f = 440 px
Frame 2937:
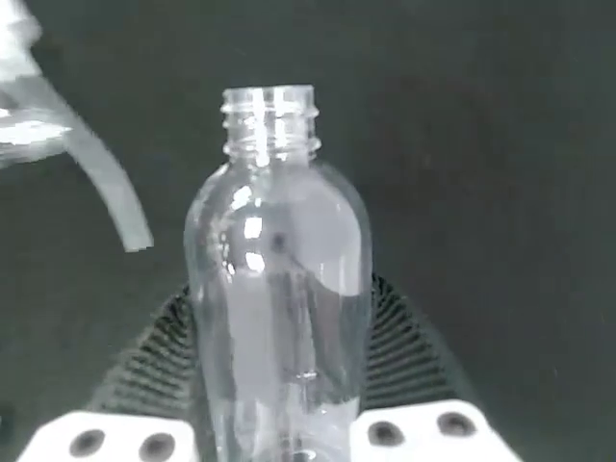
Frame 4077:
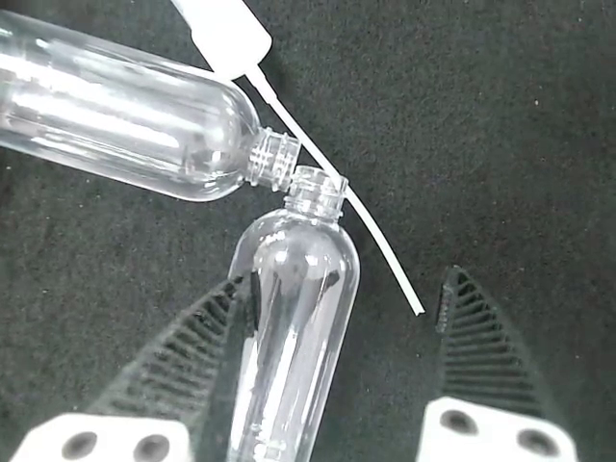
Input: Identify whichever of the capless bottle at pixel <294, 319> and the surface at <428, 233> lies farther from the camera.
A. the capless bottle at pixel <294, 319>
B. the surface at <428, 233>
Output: B.
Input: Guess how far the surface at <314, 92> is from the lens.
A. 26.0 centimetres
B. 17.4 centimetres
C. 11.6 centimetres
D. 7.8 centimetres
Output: B.
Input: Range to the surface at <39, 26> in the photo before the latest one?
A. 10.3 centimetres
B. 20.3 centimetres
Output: B.
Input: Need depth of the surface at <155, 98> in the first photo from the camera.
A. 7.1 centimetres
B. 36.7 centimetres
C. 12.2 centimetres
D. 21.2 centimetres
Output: D.
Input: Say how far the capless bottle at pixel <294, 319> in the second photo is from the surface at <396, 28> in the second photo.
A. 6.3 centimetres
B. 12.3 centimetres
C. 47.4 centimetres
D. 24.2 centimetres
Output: B.
